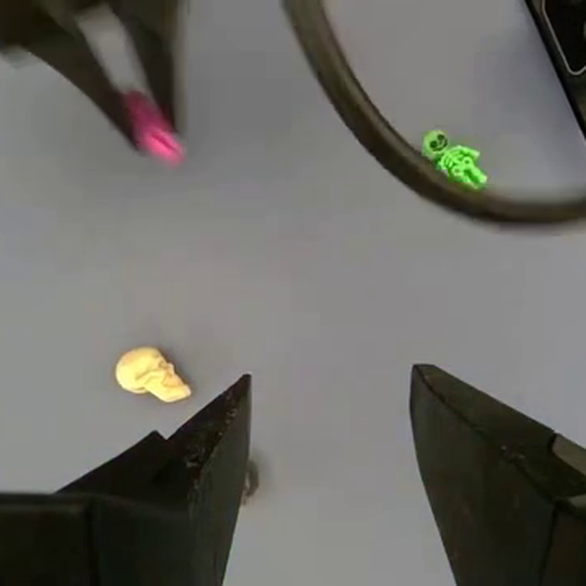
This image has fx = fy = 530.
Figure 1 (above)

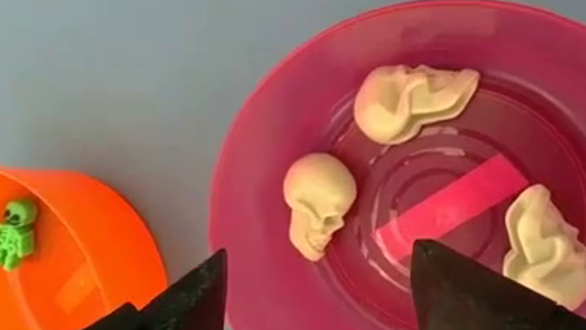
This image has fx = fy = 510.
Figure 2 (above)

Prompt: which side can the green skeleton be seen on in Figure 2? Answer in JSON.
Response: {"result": "left"}

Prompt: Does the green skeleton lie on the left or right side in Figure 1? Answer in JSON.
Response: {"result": "right"}

